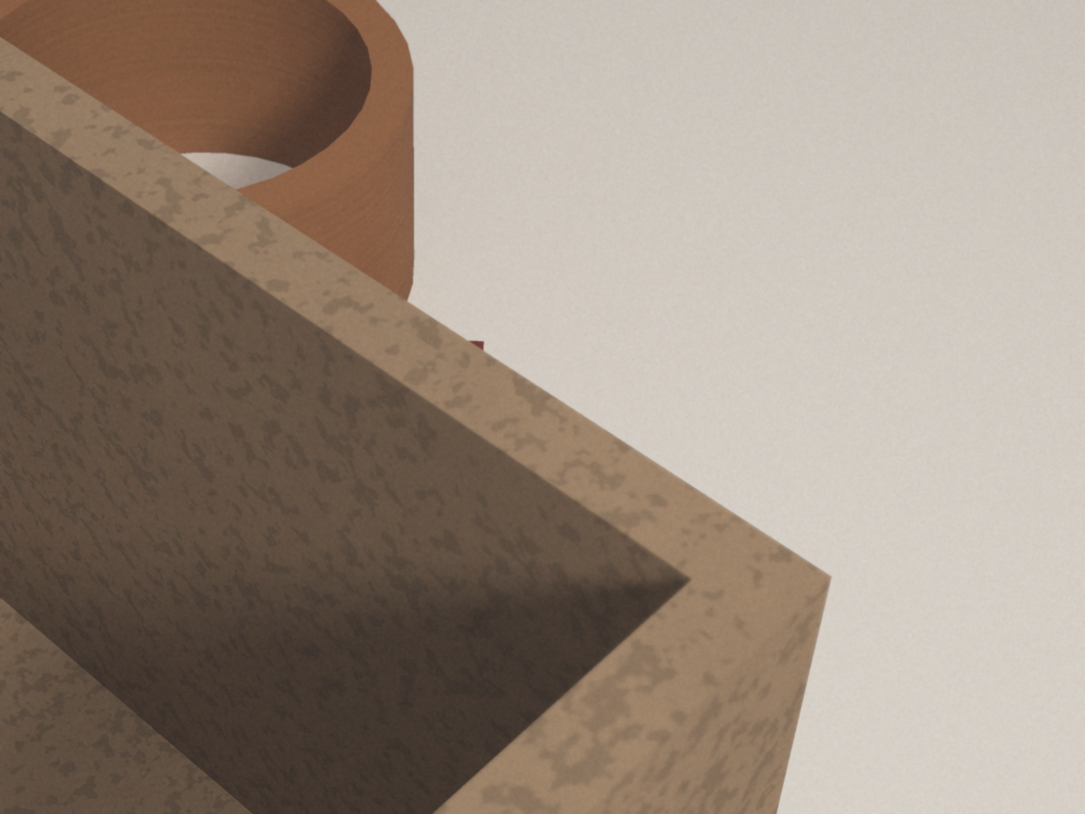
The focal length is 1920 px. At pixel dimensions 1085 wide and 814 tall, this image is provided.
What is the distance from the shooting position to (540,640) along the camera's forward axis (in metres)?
0.212

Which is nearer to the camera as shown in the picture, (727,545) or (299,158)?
(727,545)

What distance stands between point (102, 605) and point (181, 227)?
0.097m

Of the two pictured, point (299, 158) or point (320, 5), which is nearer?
point (320, 5)

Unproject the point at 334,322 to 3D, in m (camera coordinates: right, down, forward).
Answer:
(-0.023, -0.009, 0.209)

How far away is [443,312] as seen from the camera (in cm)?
39.0

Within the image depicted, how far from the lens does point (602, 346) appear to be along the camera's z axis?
384 millimetres

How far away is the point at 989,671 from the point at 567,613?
0.486ft

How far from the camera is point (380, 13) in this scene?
1.245 ft

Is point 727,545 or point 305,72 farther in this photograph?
point 305,72

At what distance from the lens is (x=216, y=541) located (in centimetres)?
25.6

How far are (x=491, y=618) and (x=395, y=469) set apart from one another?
2.0 cm

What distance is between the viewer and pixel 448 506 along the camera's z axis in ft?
0.688

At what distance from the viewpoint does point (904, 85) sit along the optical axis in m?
0.453

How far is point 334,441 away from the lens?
22.0 centimetres

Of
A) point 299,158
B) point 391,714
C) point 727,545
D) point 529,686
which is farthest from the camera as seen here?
point 299,158

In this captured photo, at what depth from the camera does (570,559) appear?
0.199 metres

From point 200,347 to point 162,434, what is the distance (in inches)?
0.96

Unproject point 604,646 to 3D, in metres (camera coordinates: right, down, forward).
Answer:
(0.007, 0.025, 0.203)

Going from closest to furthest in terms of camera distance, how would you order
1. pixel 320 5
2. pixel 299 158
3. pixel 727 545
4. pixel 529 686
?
1. pixel 727 545
2. pixel 529 686
3. pixel 320 5
4. pixel 299 158

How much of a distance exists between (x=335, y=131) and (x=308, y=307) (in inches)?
7.83

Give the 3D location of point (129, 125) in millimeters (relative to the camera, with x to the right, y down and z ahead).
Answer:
(-50, -34, 233)

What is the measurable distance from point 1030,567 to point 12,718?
0.588 ft
